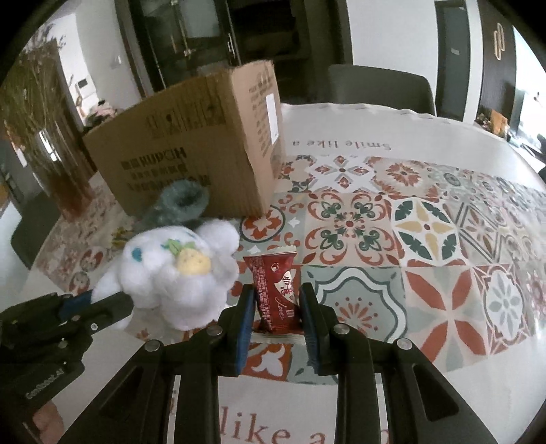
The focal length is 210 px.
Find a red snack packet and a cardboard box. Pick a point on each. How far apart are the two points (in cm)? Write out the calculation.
Red snack packet: at (275, 298), depth: about 11.0 cm
Cardboard box: at (213, 130), depth: about 14.8 cm
Gap in the image plane: about 12.8 cm
Depth gap = 14.8 - 11.0 = 3.8 cm
Distance = sqrt(gap in the image plane^2 + depth gap^2) = sqrt(12.8^2 + 3.8^2) = 13.4 cm
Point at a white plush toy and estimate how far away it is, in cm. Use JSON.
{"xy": [177, 268], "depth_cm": 12.4}
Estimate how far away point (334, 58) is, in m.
1.03
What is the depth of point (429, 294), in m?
0.14
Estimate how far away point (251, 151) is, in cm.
16.7
